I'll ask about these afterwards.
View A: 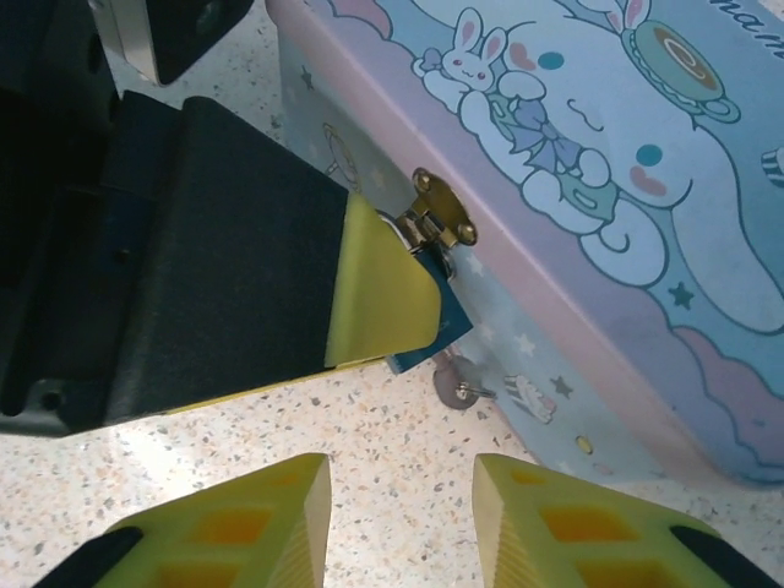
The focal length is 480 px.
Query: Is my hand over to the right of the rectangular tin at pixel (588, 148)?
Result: no
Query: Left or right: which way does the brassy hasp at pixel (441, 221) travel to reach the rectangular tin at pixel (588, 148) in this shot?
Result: right
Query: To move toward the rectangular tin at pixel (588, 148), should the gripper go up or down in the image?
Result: up
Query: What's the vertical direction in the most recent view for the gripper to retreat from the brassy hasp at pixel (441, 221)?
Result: down
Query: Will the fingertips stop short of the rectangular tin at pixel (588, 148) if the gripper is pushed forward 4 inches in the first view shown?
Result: no
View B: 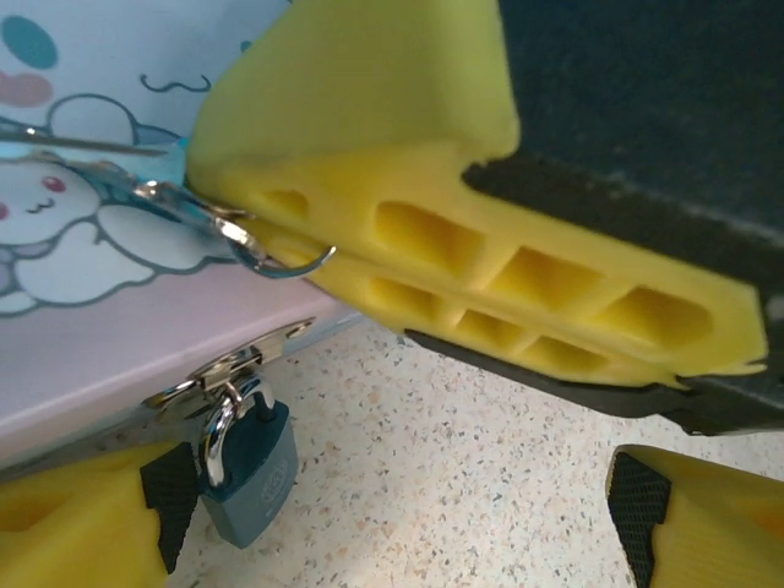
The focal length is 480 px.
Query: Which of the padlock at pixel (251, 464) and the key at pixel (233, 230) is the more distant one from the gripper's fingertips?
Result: the key
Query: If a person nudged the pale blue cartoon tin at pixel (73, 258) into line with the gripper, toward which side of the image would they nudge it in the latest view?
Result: right
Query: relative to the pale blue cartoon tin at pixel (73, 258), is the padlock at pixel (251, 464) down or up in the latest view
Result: down
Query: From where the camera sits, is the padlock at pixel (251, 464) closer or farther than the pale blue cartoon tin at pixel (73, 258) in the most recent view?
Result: farther
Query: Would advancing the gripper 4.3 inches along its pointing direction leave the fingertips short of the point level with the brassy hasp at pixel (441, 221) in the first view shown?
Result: no
